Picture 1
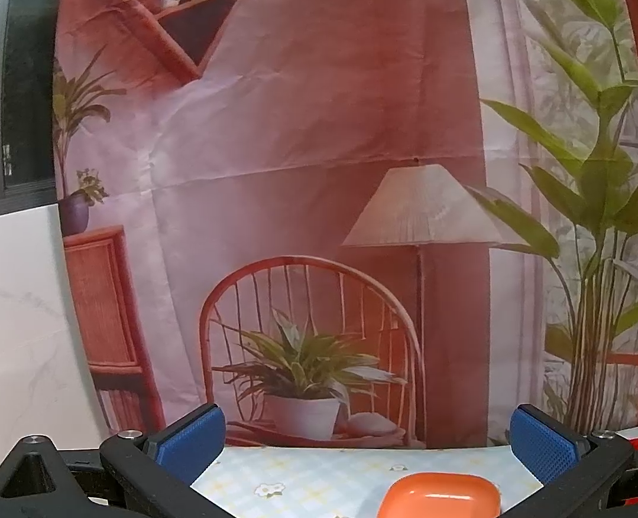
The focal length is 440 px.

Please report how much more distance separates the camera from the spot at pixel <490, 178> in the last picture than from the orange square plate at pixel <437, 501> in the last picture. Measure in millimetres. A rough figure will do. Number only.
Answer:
122
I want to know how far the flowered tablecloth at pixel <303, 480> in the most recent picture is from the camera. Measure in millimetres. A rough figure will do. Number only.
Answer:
610
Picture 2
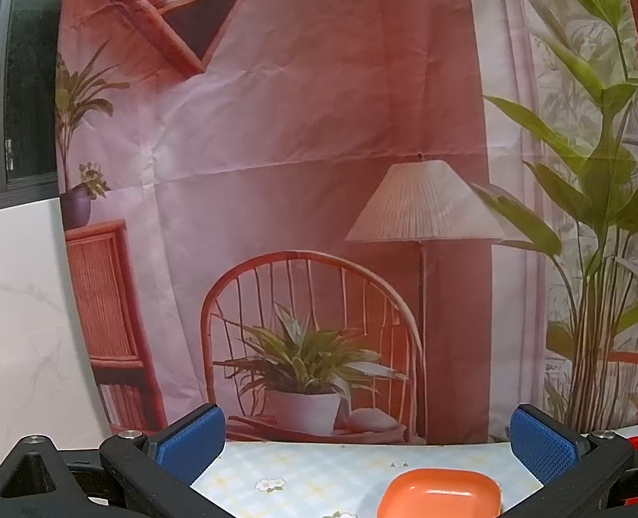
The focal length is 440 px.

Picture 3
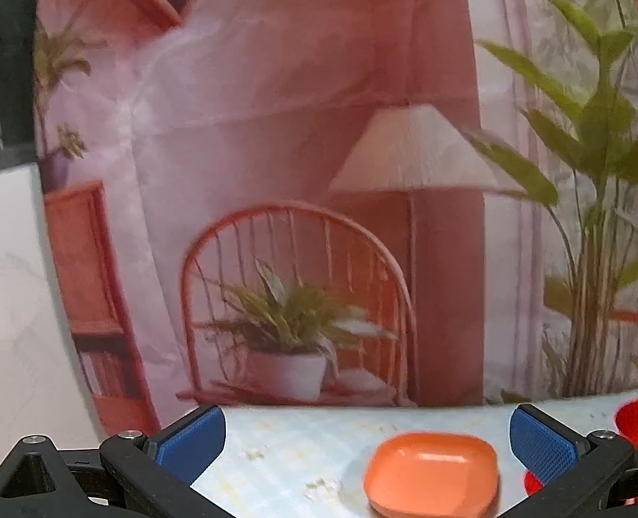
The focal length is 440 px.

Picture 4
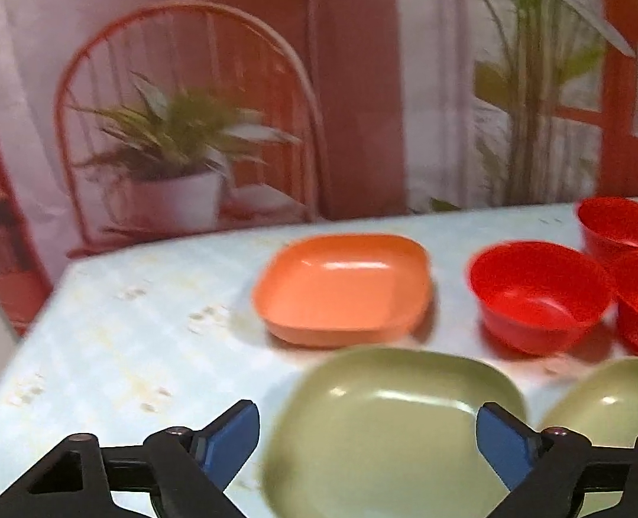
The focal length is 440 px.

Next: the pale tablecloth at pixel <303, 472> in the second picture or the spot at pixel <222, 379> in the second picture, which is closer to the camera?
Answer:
pale tablecloth at pixel <303, 472> in the second picture
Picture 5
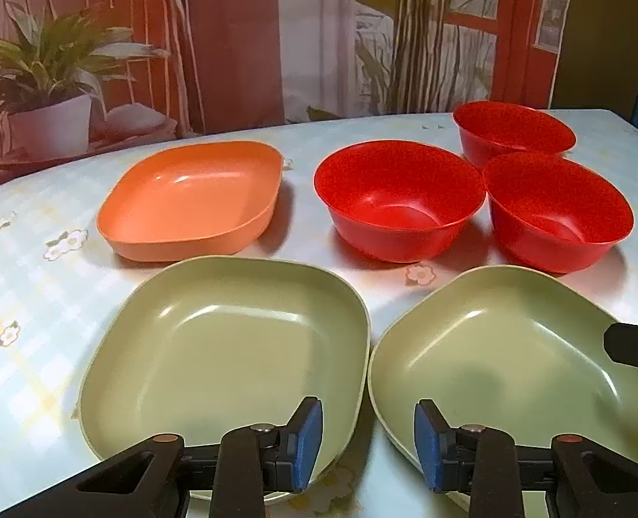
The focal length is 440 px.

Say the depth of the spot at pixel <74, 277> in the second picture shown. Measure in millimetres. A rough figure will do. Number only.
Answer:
875
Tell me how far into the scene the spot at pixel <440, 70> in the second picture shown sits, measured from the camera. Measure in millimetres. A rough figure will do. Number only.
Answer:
620
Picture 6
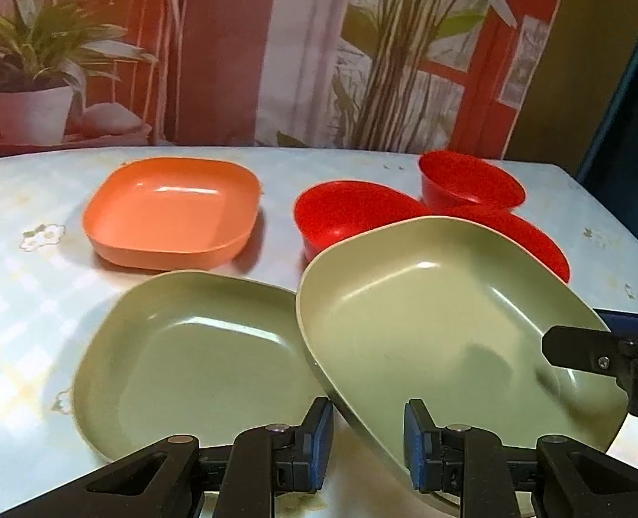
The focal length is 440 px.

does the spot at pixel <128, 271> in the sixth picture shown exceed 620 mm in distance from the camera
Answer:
no
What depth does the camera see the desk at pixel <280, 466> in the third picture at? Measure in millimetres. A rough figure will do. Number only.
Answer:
534
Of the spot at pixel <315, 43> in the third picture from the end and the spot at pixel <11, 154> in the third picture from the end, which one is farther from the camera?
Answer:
spot at pixel <11, 154> in the third picture from the end
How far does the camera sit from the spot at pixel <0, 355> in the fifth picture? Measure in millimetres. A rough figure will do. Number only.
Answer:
262
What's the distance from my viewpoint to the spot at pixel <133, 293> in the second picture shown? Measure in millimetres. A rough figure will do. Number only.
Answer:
836
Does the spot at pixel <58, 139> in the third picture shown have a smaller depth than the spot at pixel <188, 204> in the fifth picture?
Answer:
no
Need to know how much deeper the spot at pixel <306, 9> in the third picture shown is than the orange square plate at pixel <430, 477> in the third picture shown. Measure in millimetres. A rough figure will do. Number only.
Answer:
143
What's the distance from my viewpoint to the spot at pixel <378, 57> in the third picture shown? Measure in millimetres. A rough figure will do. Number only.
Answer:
600
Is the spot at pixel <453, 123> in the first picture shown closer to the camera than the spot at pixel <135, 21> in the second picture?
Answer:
yes
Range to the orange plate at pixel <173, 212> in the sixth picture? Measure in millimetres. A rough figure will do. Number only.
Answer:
392
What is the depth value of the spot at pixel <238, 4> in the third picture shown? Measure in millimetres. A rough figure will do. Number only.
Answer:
632
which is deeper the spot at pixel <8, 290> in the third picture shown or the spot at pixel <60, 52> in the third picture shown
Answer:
spot at pixel <8, 290> in the third picture shown
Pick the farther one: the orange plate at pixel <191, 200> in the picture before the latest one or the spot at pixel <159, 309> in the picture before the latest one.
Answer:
orange plate at pixel <191, 200> in the picture before the latest one
